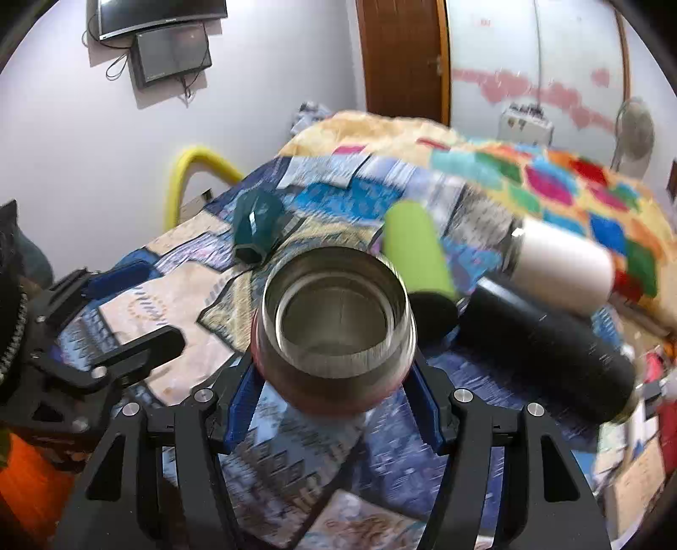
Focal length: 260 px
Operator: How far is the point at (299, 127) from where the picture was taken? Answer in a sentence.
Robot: By my estimate, the point at (299, 127) is 62.0 in from the camera.
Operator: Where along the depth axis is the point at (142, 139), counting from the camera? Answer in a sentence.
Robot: From where the picture was taken, the point at (142, 139) is about 32.4 in away.
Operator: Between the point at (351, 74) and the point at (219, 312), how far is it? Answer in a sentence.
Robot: The distance separating the point at (219, 312) and the point at (351, 74) is roughly 112.0 in.
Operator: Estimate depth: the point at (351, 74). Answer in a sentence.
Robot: The depth of the point at (351, 74) is 81.9 in.
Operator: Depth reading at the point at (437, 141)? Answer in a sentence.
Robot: From where the picture was taken, the point at (437, 141) is about 24.3 in away.
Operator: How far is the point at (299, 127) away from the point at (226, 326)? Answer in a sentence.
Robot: The point at (299, 127) and the point at (226, 326) sit about 68.0 in from each other.
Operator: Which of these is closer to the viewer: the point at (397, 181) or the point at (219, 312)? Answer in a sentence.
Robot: Looking at the point at (397, 181) and the point at (219, 312), what sits nearer the lens is the point at (219, 312).
